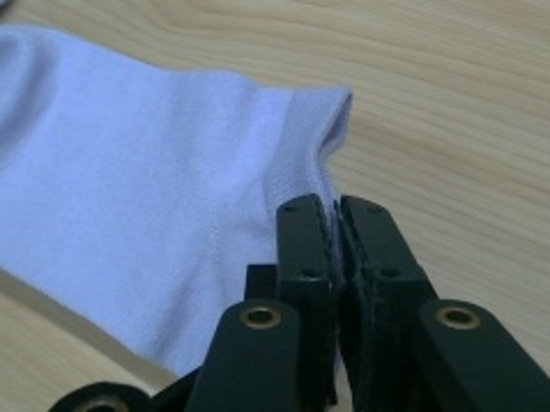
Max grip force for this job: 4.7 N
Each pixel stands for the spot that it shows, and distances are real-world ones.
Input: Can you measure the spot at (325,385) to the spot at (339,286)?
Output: About 20 mm, straight-line.
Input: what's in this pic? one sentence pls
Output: A dark two-finger gripper is at the edge of a light-coloured piece of fabric lying on a wood-grain surface.
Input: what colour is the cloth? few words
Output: Pale lavender-blue
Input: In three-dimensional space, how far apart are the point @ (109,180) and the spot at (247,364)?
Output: Around 115 mm.
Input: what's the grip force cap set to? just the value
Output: 4.7 N
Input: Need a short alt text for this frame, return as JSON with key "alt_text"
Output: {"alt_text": "Black gripper jaws closed at the edge of a pale fabric item on a wood-grain surface"}
